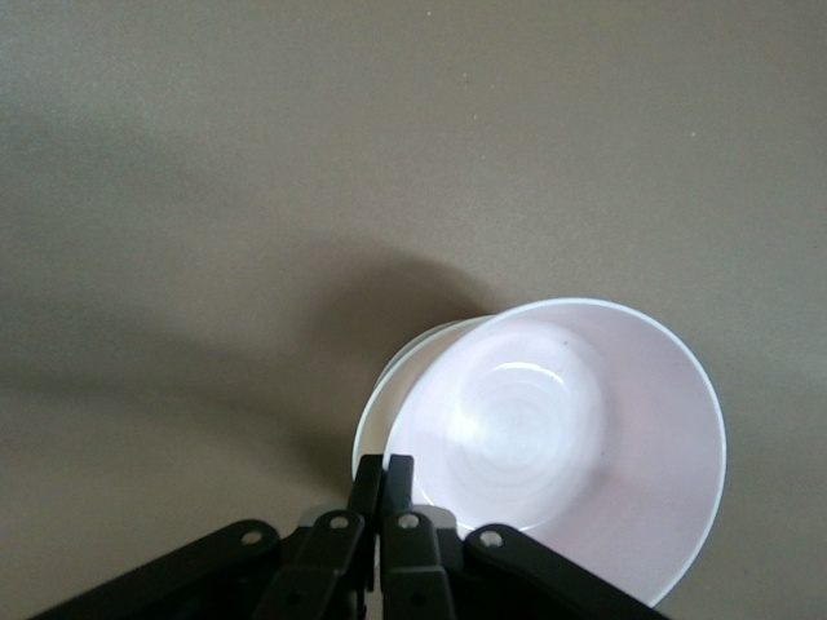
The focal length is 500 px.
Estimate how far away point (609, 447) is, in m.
0.203
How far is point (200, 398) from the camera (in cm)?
21.3
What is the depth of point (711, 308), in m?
0.256
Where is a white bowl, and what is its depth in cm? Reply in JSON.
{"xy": [566, 423], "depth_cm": 21.1}
